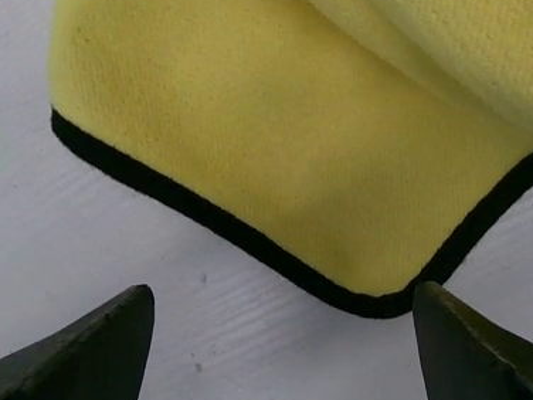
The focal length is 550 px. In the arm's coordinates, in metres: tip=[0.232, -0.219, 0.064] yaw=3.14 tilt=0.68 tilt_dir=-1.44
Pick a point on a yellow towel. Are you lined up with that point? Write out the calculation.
Yellow towel: pixel (332, 53)
Going straight down, the gripper lands at: (304, 247)
Error right in the image ≈ 0.010 m
Error up in the image ≈ 0.065 m
Image right, in the arm's axes = (cos(yaw), sin(yaw)) = (cos(3.14), sin(3.14)) = (-1.000, 0.002)
Image up, in the arm's axes = (-sin(yaw), cos(yaw)) = (-0.002, -1.000)
Move = error right × image right + error up × image up = 0.010 × (-1.000, 0.002) + 0.065 × (-0.002, -1.000) = (-0.010, -0.065) m
Target = tip + move = (0.232, -0.219) + (-0.010, -0.065) = (0.222, -0.284) m
Distance to move = √((-0.010)² + (-0.065)²) = 0.066 m
Lined up (within 0.02 m)? 0.066 ≥ 0.02, so no
